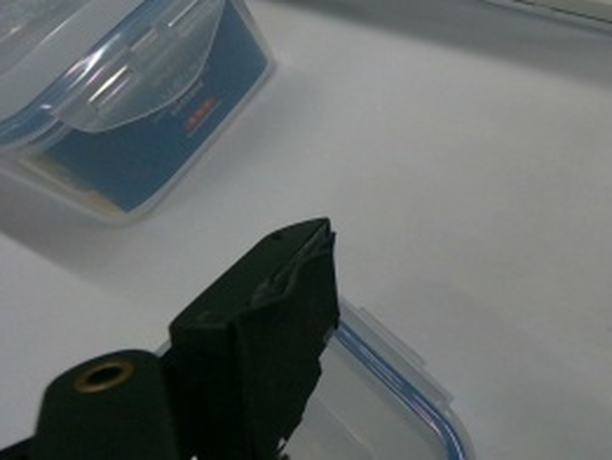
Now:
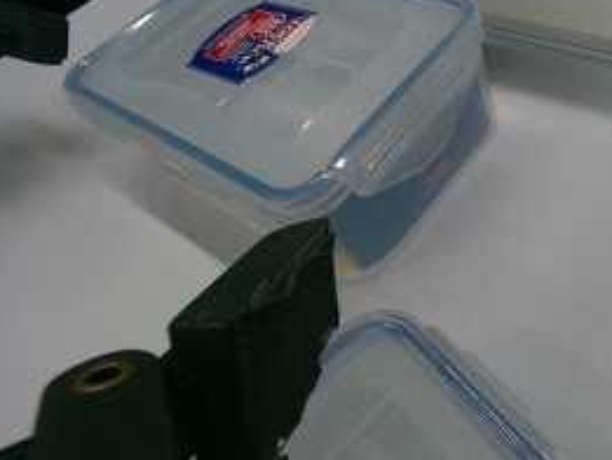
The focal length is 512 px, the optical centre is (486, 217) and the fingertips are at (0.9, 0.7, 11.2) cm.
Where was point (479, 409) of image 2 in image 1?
[369, 363]
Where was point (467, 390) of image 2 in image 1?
[358, 346]
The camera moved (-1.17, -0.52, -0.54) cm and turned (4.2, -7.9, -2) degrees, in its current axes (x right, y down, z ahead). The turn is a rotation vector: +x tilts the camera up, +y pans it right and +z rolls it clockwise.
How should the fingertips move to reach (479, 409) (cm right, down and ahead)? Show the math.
In image 1: (369, 363)
Lens distortion: small
With the camera's turn undone = (369, 363) rotated by (-4.2, 7.9, 2) degrees = (434, 398)
Disparity in x = 434 - 479 = -45 px
Pixels from centre = 434 - 486 = -52 px
Depth = (focal length · move right - pixels from centre · move ahead) / disparity = (512 · (-1.17) - (-52) · (-0.54)) / (-45) = (-599.04 - 28.08) / (-45) = -627.12 / (-45) = 13.9 cm
Right of the camera = (x - centre x) · depth / focal length = (479 - 486) · 13.9 / 512 = -0.2 cm
Down from the camera = (y - centre y) · depth / focal length = (409 - 217) · 13.9 / 512 = 5.2 cm
From the fingertips = (right, down, depth) - fingertips = (-0.2, 5.2, 13.9) - (0.9, 0.7, 11.2) = (-1.1, 4.5, 2.7) cm
Between the fingers? no
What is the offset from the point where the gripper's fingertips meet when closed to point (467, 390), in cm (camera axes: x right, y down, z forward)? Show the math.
In image 1: (358, 346)
Lens distortion: small
With the camera's turn undone = (358, 346) rotated by (-4.2, 7.9, 2) degrees = (424, 380)
Disparity in x = 424 - 467 = -43 px
Pixels from centre = 424 - 486 = -62 px
Depth = (focal length · move right - pixels from centre · move ahead) / disparity = (512 · (-1.17) - (-62) · (-0.54)) / (-43) = (-599.04 - 33.48) / (-43) = -632.52 / (-43) = 14.7 cm
Right of the camera = (x - centre x) · depth / focal length = (467 - 486) · 14.7 / 512 = -0.5 cm
Down from the camera = (y - centre y) · depth / focal length = (390 - 217) · 14.7 / 512 = 5.0 cm
From the fingertips = (right, down, depth) - fingertips = (-0.5, 5.0, 14.7) - (0.9, 0.7, 11.2) = (-1.4, 4.3, 3.5) cm
Between the fingers? no
